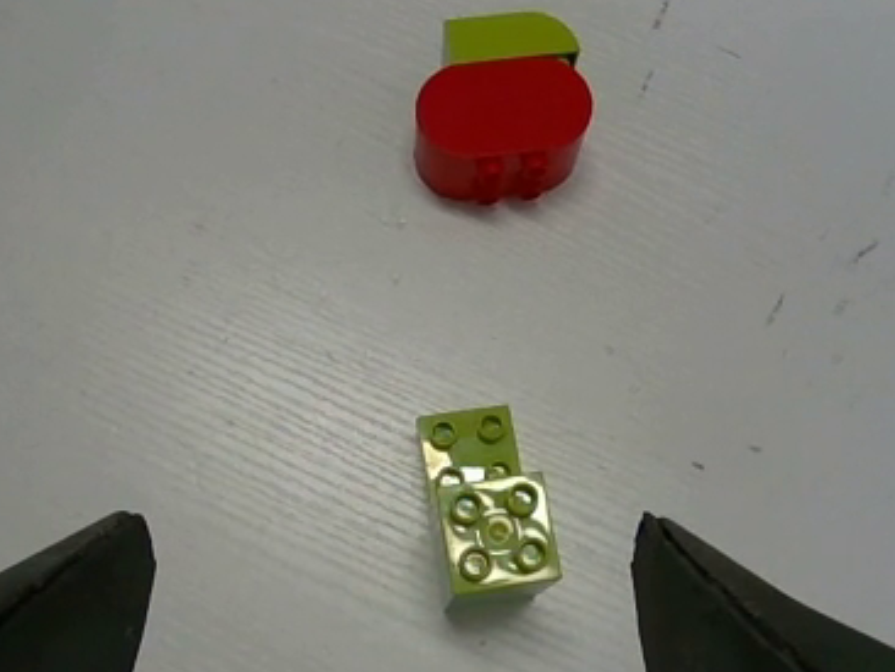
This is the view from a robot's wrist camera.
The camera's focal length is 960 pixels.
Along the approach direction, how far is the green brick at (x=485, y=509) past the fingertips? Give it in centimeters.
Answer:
Something like 7.5 cm.
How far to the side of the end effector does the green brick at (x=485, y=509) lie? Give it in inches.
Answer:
Close to 0.8 in to the right.
